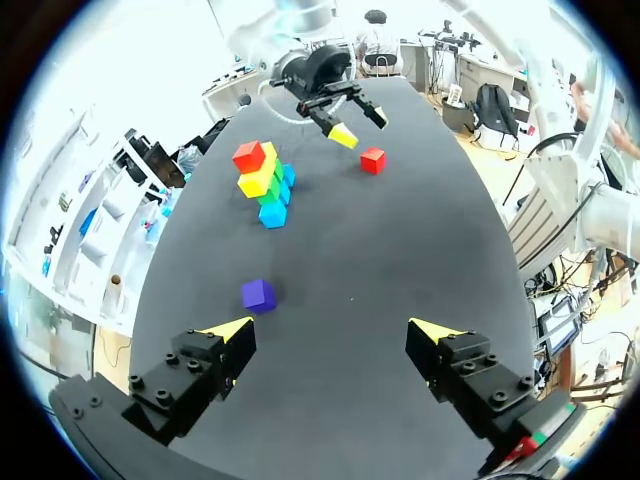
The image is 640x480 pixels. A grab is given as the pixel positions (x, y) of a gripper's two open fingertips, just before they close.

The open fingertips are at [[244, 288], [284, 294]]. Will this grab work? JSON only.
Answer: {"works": true}

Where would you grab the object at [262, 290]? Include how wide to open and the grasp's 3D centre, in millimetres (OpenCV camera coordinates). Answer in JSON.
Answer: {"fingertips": [[244, 315], [281, 281]], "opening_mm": 67, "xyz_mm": [-85, 68, 250]}

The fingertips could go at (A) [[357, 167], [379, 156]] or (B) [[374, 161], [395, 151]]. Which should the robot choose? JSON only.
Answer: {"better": "A", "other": "finger_hits_object"}

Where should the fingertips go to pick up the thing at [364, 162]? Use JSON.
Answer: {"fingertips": [[358, 156], [393, 171]]}

